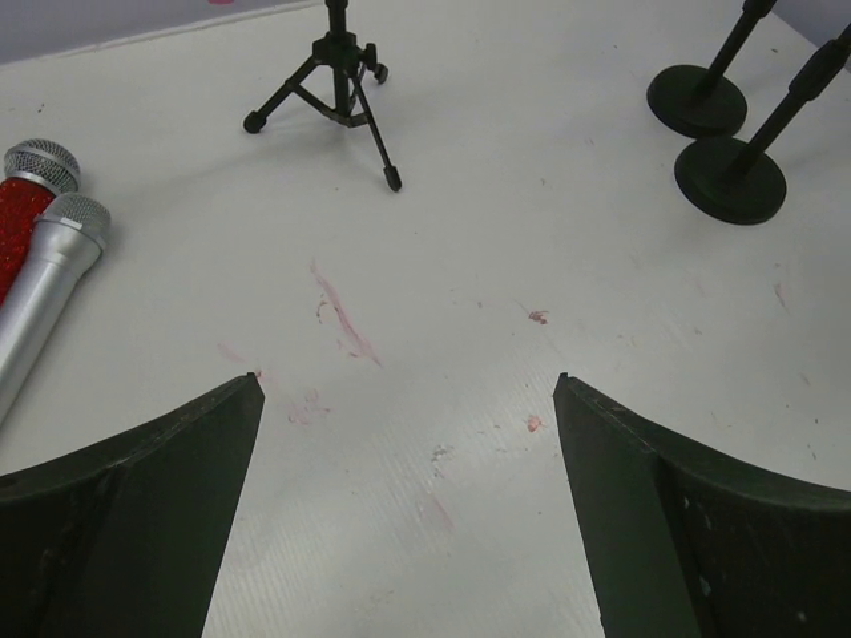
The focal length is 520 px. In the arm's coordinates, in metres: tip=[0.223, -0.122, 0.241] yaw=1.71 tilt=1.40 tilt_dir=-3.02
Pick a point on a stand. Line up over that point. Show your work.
Stand: at (338, 52)
Spot straight below the gripper: (390, 525)
Offset right in the image ≈ -0.056 m
Offset up in the image ≈ 0.355 m
Image right, in the arm's axes = (cos(yaw), sin(yaw)) = (cos(1.71), sin(1.71)) = (-0.139, 0.990)
Image up, in the arm's axes = (-sin(yaw), cos(yaw)) = (-0.990, -0.139)
Move = offset right × image right + offset up × image up = -0.056 × (-0.139, 0.990) + 0.355 × (-0.990, -0.139) = (-0.344, -0.105) m
New position = tip + move = (0.223, -0.122) + (-0.344, -0.105) = (-0.121, -0.227) m
Length of the move = √((-0.344)² + (-0.105)²) = 0.360 m
Lined up before the move (within 0.02 m)? 0.360 ≥ 0.02, so no
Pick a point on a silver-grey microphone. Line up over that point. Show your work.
Silver-grey microphone: at (69, 235)
Spot straight below the gripper: (390, 525)
Offset right in the image ≈ -0.245 m
Offset up in the image ≈ 0.192 m
Image right, in the arm's axes = (cos(yaw), sin(yaw)) = (cos(1.71), sin(1.71)) = (-0.139, 0.990)
Image up, in the arm's axes = (-sin(yaw), cos(yaw)) = (-0.990, -0.139)
Move = offset right × image right + offset up × image up = -0.245 × (-0.139, 0.990) + 0.192 × (-0.990, -0.139) = (-0.156, -0.269) m
New position = tip + move = (0.223, -0.122) + (-0.156, -0.269) = (0.067, -0.391) m
Length of the move = √((-0.156)² + (-0.269)²) = 0.311 m
Lined up before the move (within 0.02 m)? 0.311 ≥ 0.02, so no
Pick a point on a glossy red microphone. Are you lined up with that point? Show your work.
Glossy red microphone: at (43, 172)
Spot straight below the gripper: (390, 525)
Offset right in the image ≈ -0.283 m
Offset up in the image ≈ 0.252 m
Image right, in the arm's axes = (cos(yaw), sin(yaw)) = (cos(1.71), sin(1.71)) = (-0.139, 0.990)
Image up, in the arm's axes = (-sin(yaw), cos(yaw)) = (-0.990, -0.139)
Move = offset right × image right + offset up × image up = -0.283 × (-0.139, 0.990) + 0.252 × (-0.990, -0.139) = (-0.210, -0.315) m
New position = tip + move = (0.223, -0.122) + (-0.210, -0.315) = (0.013, -0.437) m
Length of the move = √((-0.210)² + (-0.315)²) = 0.379 m
Lined up (within 0.02 m)? 0.379 ≥ 0.02, so no
